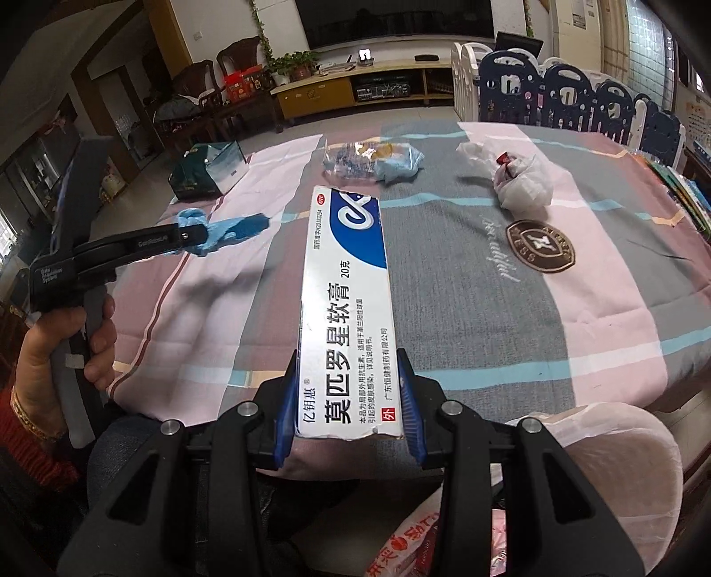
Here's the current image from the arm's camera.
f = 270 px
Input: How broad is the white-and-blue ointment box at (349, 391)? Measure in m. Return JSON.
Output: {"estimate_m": 0.038}
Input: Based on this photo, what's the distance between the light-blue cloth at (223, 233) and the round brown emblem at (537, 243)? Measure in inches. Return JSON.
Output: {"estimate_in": 12.1}
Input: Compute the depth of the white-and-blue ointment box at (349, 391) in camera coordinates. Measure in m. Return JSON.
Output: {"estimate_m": 0.095}
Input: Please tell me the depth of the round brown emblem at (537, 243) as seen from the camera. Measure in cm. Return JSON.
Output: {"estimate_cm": 23.0}
